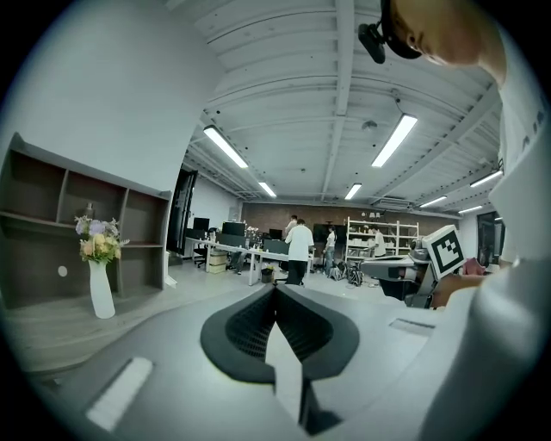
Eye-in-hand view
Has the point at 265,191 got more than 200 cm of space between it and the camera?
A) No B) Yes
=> B
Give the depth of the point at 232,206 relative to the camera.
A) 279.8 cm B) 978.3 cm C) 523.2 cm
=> C
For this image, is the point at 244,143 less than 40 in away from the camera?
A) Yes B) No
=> B
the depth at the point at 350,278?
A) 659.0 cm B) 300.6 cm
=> B
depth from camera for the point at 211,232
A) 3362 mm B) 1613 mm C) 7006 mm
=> A
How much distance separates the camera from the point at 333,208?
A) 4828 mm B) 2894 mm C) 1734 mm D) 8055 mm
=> A
